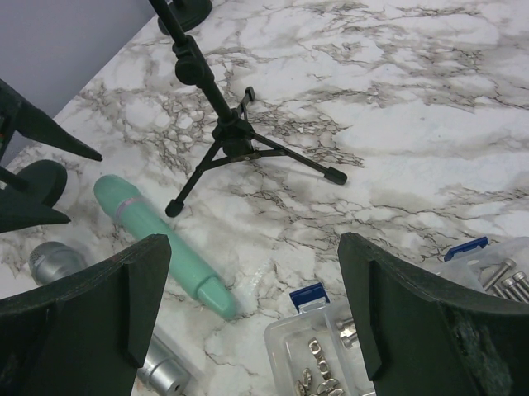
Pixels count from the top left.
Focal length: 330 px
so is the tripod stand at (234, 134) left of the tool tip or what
yes
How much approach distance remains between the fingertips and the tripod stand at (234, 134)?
roughly 17.7 centimetres
